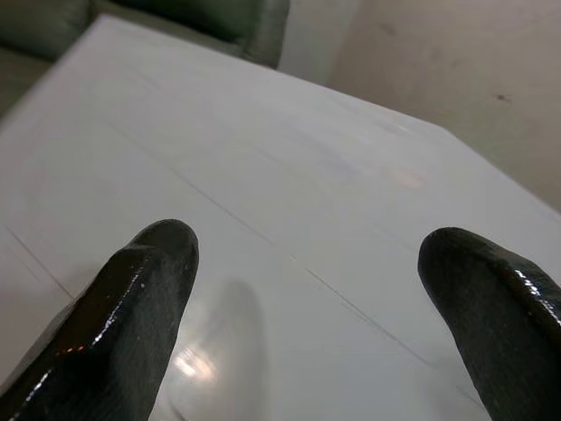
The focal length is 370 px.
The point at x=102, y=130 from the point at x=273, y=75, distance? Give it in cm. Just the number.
49.2
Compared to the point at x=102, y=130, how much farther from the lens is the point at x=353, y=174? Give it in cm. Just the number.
12.3
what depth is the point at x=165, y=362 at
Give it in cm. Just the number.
8.1
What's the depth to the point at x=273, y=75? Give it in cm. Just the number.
71.6
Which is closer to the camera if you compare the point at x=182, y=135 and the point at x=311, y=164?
point at x=182, y=135
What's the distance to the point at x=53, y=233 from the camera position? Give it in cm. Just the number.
18.0
